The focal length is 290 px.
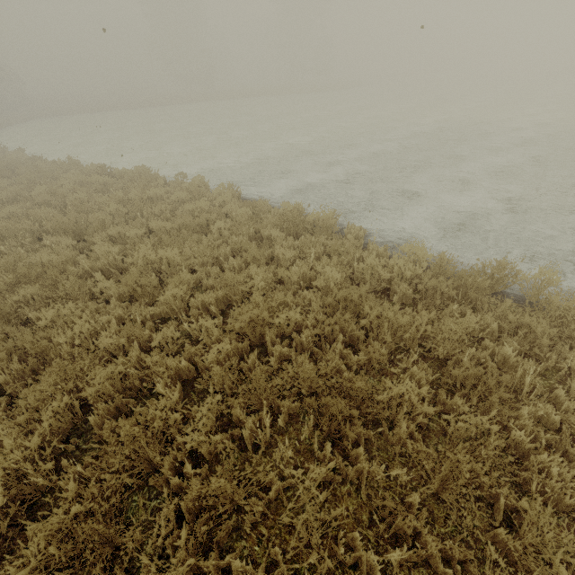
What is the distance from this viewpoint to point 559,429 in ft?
10.5

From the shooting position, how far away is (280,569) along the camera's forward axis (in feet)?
7.58

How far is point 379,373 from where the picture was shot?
390 cm

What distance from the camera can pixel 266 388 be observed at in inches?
135

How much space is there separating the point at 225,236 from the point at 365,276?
3.41 m

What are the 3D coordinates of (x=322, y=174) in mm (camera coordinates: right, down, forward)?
(1402, -4455, 11359)

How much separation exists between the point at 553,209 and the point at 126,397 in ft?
35.3

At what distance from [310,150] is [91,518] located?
15675 millimetres

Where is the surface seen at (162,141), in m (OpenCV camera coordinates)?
(-9.36, -10.90, 21.47)

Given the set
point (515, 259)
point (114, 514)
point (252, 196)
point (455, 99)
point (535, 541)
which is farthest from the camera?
point (455, 99)

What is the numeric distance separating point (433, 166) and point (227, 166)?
885 cm

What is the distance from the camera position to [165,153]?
17.5 m

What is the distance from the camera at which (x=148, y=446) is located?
9.66 ft

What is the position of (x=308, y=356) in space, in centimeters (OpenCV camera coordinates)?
(28, 91, 380)

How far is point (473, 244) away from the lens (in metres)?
6.62

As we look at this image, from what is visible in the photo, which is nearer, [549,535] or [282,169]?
[549,535]

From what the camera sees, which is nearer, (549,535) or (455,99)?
(549,535)

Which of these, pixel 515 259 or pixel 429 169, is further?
pixel 429 169

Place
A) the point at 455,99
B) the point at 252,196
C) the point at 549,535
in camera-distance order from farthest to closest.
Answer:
the point at 455,99, the point at 252,196, the point at 549,535
